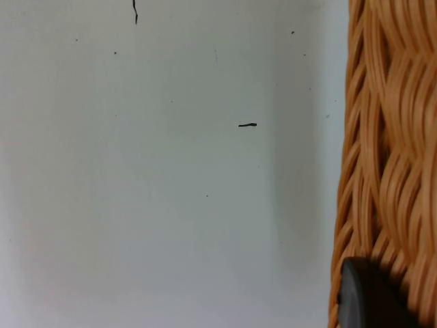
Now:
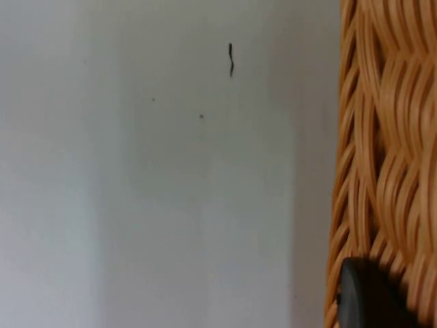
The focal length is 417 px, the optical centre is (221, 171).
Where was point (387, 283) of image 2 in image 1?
on the gripper
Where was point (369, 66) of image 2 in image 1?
moved
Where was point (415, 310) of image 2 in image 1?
on the gripper
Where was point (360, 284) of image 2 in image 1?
on the gripper
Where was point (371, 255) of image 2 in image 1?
moved
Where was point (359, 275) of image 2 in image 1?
on the gripper
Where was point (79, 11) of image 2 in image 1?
out of view
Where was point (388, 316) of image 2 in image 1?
on the gripper
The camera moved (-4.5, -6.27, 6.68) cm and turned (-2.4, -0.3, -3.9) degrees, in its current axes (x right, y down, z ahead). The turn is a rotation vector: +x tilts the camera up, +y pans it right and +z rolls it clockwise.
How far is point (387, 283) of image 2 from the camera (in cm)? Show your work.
Same point in image 1: it moves with the camera, so can't triangulate
Estimated depth ≈ 11.8 cm
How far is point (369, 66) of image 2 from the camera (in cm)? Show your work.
Same point in image 1: it moved, so can't triangulate
Estimated depth ≈ 12.4 cm
